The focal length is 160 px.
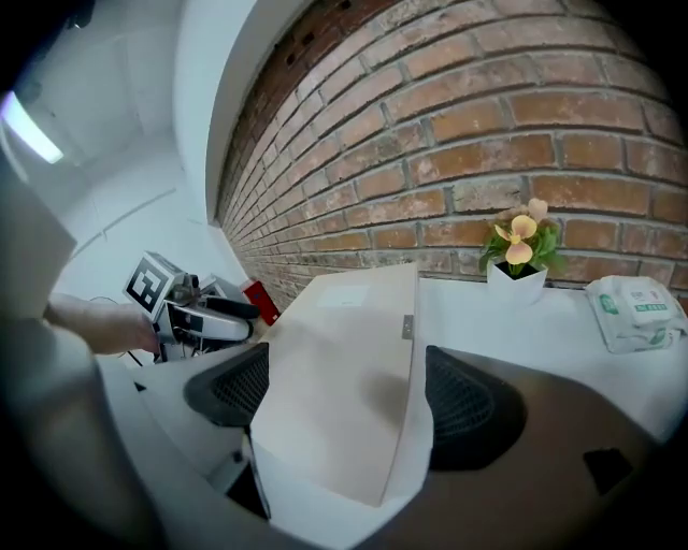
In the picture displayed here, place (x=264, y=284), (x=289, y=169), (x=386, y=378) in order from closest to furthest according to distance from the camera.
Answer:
1. (x=386, y=378)
2. (x=289, y=169)
3. (x=264, y=284)

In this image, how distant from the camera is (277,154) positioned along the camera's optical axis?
0.434m

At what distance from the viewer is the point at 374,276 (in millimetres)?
301

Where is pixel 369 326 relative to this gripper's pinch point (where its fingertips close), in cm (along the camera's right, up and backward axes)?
(3.7, -1.9, -9.2)

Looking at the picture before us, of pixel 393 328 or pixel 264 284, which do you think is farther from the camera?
pixel 264 284

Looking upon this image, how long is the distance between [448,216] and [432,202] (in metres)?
0.037

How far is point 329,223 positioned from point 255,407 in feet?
1.437

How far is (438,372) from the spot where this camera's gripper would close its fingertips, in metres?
0.066

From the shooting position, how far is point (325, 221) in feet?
1.507

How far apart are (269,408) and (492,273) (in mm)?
336

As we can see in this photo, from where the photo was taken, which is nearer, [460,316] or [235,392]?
[235,392]

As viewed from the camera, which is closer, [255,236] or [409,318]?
[409,318]

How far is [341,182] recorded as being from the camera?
351 millimetres

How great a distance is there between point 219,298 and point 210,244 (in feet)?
7.626

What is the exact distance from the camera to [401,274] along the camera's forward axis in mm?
276

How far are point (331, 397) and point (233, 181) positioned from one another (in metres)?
1.124

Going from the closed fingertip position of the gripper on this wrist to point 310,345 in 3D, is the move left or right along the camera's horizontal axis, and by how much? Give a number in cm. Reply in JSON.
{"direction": "left", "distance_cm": 4.0}

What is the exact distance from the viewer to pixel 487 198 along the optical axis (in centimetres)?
18.7

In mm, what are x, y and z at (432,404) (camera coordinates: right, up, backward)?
(46, -71, -65)

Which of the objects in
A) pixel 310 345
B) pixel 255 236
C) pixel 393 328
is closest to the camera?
pixel 393 328

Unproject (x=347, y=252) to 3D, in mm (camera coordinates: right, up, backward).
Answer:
(6, 48, -463)

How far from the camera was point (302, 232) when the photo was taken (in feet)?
1.857

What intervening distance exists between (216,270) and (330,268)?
86.96 inches

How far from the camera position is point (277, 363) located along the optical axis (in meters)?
0.192

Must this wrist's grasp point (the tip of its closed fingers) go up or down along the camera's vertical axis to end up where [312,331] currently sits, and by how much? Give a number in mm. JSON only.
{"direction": "down", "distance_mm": 38}

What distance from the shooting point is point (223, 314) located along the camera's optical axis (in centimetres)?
16.4

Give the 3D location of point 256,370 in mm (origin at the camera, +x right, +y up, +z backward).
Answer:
(-44, -49, -66)
